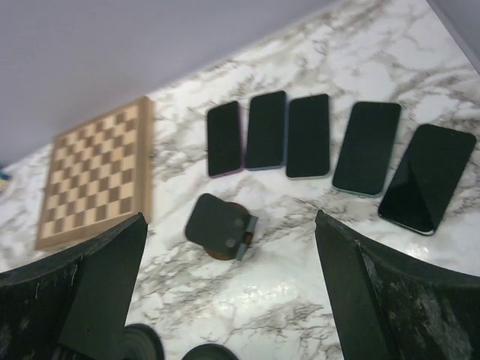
The phone at [436, 157] length?
a. 99 mm b. 66 mm c. 148 mm
c.
Let me know the depth of the phone at [436, 157].
a. 801 mm b. 90 mm c. 386 mm d. 186 mm
c.
